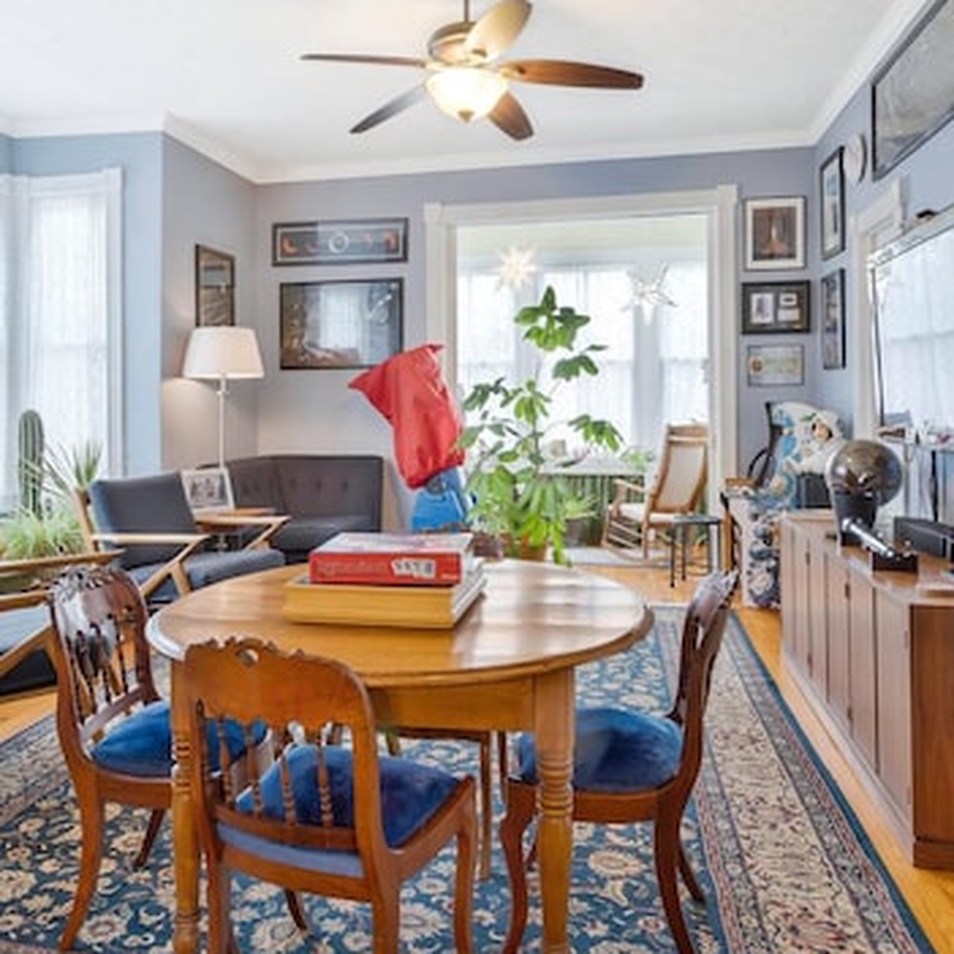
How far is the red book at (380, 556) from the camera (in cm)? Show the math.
Edge pixels: (307, 560), (471, 559)
Physical size ≈ 31.2 cm
Size in pixels = √((471 − 307)² + (560 − 559)²) = 164 px
Focal length ≈ 860 px
Distance from the camera = focal length × physical size / size in pixels = 860 × 31.2 / 164 = 163.6 cm
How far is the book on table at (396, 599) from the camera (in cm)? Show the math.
Edge pixels: (281, 607), (481, 596)
Physical size ≈ 37.7 cm
Size in pixels = √((481 − 281)² + (607 − 596)²) = 200 px
Distance from the camera = focal length × physical size / size in pixels = 860 × 37.7 / 200 = 162.1 cm
